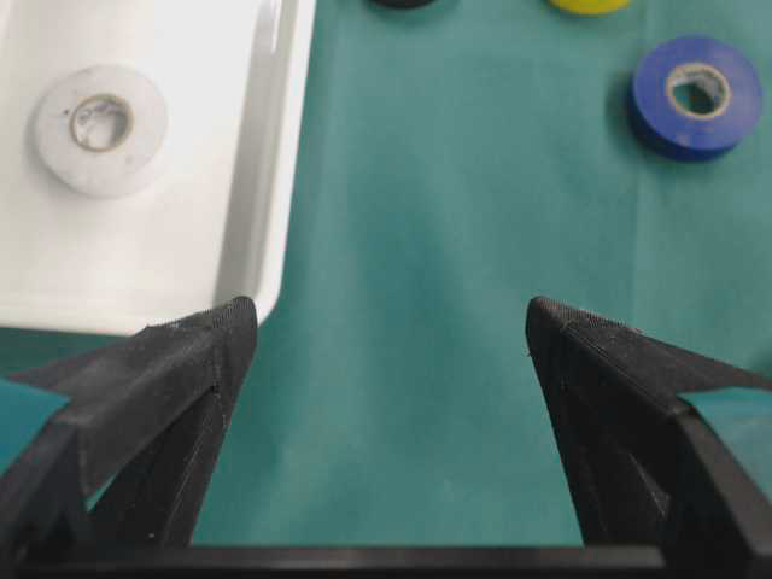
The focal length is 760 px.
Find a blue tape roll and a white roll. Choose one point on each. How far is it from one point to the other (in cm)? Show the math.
Blue tape roll: pixel (682, 133), depth ≈ 44.3 cm
White roll: pixel (103, 120), depth ≈ 45.3 cm
Offset in the image plane ≈ 34.0 cm
Depth offset = 45.3 - 44.3 = 1.0 cm
Distance = √(offset in the image plane² + depth offset²) = √(34.0² + 1.0²) = 34.0 cm
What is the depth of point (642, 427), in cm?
10.2
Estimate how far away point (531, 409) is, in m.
0.41
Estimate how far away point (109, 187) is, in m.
0.43
